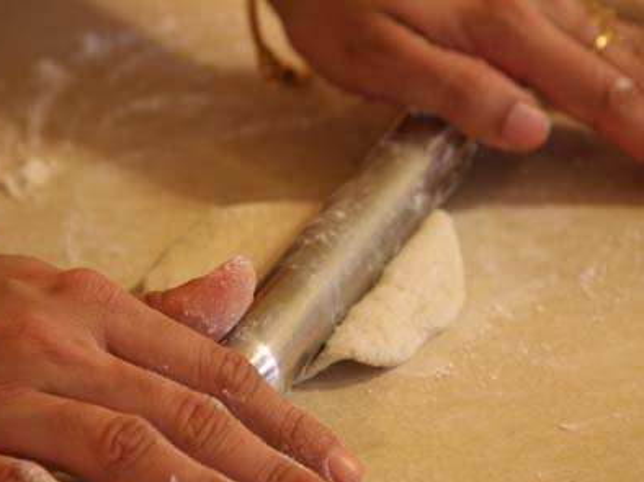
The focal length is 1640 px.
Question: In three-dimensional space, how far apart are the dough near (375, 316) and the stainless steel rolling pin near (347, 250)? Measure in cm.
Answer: Approximately 2.4 cm

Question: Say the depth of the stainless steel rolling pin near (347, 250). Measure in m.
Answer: Approximately 0.524 m

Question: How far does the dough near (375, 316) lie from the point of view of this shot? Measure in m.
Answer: Approximately 0.515 m

